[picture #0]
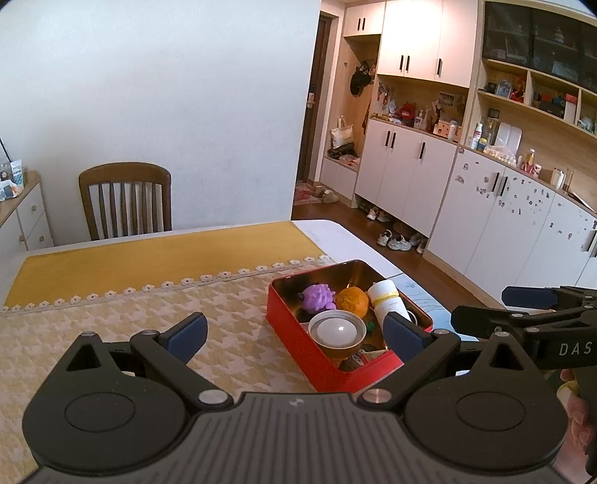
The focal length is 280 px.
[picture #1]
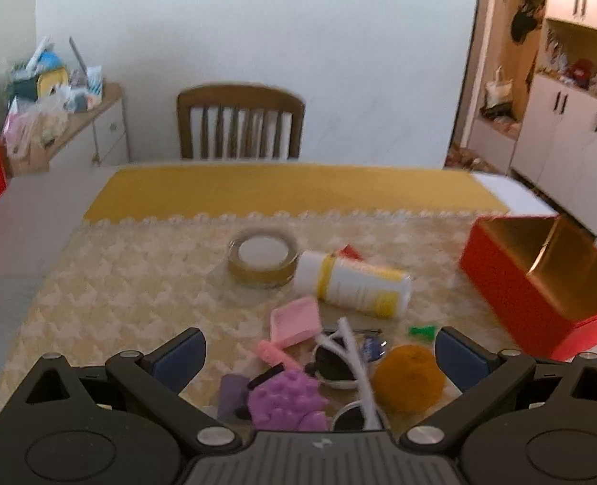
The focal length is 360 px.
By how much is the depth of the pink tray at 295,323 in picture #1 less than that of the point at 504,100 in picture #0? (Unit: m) 1.0 meters.
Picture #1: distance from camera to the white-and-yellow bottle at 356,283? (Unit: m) 0.3 meters.
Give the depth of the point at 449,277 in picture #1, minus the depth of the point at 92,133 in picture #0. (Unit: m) -0.5 meters.
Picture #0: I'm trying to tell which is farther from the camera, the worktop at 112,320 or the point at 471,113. The point at 471,113.
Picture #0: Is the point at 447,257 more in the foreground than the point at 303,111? No.
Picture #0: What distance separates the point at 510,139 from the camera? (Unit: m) 1.5 meters.
